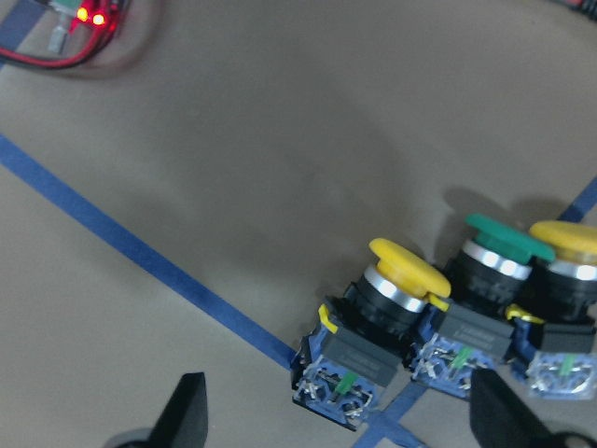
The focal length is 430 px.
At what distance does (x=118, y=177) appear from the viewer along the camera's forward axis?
0.607 ft

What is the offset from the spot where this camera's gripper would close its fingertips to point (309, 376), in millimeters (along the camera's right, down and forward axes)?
(-9, 6, 22)

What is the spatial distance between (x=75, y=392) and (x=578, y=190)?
0.26 metres

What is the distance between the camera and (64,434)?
203 mm

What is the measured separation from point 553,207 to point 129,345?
21.1 centimetres

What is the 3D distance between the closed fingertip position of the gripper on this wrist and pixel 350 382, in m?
0.03

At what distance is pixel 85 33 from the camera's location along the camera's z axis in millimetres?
172

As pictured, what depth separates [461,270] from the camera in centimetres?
18.8

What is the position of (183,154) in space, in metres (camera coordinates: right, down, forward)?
(-0.051, -0.031, 0.186)

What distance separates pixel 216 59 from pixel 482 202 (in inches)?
5.36

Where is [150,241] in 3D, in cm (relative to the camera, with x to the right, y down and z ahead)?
(-6.6, 0.7, 19.1)

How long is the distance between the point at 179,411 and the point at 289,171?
108 mm

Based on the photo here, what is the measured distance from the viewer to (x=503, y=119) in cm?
19.7

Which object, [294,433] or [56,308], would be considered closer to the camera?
[56,308]

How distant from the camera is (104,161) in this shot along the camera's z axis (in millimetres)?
183

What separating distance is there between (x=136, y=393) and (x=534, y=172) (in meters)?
0.21

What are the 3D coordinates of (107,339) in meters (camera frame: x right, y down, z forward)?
(-0.088, 0.052, 0.197)

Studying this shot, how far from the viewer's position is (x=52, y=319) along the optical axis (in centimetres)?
19.3

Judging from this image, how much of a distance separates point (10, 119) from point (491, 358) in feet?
0.74

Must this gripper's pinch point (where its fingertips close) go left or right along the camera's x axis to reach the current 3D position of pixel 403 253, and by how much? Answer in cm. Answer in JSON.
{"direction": "right", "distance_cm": 3.1}

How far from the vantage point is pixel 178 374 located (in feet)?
0.67

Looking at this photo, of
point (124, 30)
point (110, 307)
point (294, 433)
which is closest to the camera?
point (124, 30)

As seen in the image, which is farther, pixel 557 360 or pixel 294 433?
pixel 294 433

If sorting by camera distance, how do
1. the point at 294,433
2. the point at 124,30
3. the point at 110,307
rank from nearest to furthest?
the point at 124,30
the point at 110,307
the point at 294,433

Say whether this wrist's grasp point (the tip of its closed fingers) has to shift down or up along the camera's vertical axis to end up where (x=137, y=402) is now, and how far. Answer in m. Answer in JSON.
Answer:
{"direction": "down", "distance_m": 0.026}

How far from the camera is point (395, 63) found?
188 mm

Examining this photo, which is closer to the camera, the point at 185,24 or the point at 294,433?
the point at 185,24
